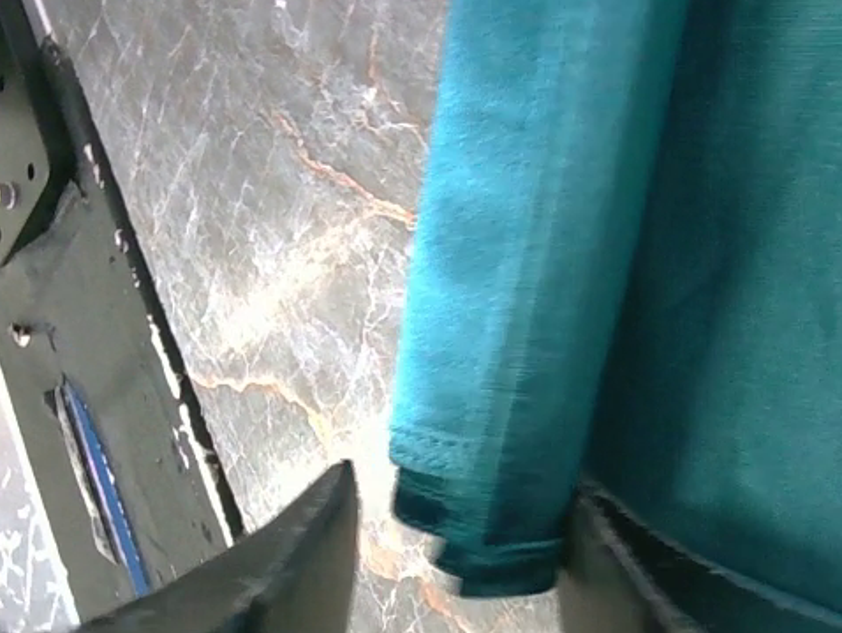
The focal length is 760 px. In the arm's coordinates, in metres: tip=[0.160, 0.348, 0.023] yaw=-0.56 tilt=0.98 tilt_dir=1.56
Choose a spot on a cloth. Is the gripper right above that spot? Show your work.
Cloth: at (811, 293)
Spot straight below the gripper: (454, 478)
Offset right in the picture ≈ 0.061 m
Offset up in the picture ≈ 0.035 m
Picture right, in the arm's axes = (cos(yaw), sin(yaw)) = (cos(-0.56), sin(-0.56)) = (0.847, -0.531)
Picture up, in the arm's axes = (-sin(yaw), cos(yaw)) = (0.531, 0.847)
Move = offset right × picture right + offset up × picture up = 0.061 × (0.847, -0.531) + 0.035 × (0.531, 0.847) = (0.070, -0.003) m
Target = tip + move = (0.160, 0.348) + (0.070, -0.003) = (0.230, 0.345) m
Length of the move = √(0.070² + (-0.003)²) = 0.070 m
Lined up (within 0.02 m)? 0.070 ≥ 0.02, so no
